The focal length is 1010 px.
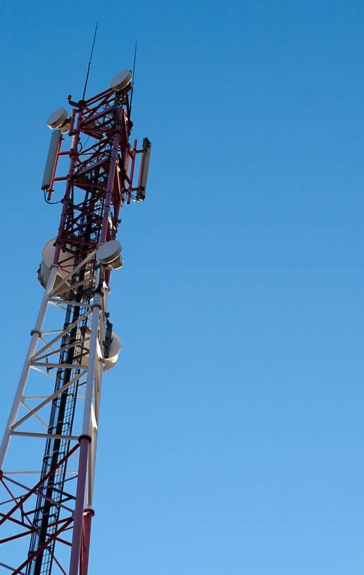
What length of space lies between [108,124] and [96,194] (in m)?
3.44

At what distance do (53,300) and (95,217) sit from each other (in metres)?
4.13

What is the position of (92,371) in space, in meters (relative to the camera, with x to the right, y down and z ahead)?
(-2.49, 2.33, 28.03)

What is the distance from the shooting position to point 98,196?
34.9 meters

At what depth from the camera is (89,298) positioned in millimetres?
32032

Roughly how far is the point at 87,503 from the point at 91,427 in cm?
204

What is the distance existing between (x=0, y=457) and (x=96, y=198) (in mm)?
11081

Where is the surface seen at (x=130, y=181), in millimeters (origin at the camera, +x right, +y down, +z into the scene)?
(-1846, -3787, 36319)

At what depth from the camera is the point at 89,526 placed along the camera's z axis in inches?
1055

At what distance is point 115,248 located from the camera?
31.6 m

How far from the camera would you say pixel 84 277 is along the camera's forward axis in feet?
107

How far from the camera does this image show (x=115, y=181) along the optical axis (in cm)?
3488

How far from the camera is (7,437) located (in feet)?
90.2

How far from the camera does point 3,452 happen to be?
89.0ft

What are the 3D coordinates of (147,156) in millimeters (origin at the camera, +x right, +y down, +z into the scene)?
(-1240, -4705, 36759)

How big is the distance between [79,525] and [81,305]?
330 inches

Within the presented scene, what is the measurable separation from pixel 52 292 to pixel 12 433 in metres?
6.09

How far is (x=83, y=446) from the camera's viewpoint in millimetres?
26466

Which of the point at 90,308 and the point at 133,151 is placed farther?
the point at 133,151
